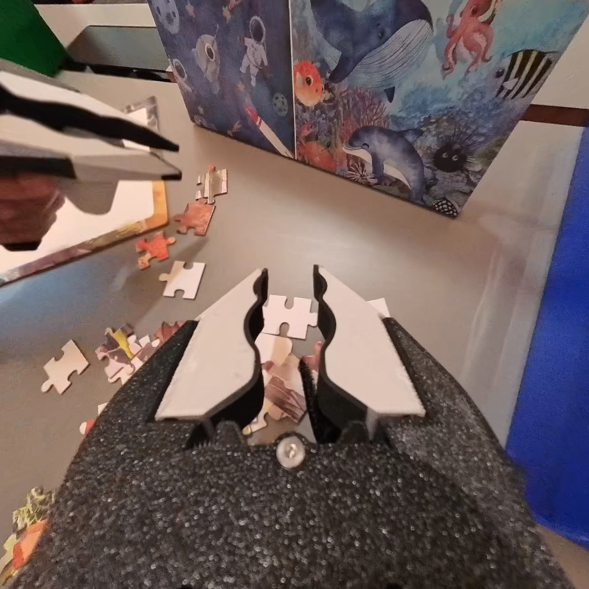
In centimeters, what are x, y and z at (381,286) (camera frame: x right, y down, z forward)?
(6.5, -0.6, 18.5)

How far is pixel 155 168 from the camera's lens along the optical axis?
0.578 feet

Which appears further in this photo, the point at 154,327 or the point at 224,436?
the point at 154,327

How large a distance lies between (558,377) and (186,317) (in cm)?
23.5

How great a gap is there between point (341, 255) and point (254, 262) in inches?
2.88

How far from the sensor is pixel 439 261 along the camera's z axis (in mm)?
184

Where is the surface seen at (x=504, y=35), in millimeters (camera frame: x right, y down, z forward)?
(99, -122, 116)

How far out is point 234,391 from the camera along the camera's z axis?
6.8cm

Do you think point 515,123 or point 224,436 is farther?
point 515,123

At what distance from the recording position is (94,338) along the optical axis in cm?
21.5

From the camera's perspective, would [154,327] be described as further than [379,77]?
Yes

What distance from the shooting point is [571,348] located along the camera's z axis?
0.118 m

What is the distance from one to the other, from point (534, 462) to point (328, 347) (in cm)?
11.9

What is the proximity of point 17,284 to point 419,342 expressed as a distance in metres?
0.382

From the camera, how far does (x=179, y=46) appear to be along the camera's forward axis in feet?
0.733

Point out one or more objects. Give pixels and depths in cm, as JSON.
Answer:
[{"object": "picture box", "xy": [350, 95], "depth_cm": 17.3}, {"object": "tray", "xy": [133, 204], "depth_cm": 26.3}, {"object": "blue block", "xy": [557, 318], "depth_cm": 13.7}]

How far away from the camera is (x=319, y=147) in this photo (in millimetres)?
215

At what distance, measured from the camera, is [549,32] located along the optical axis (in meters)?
0.109
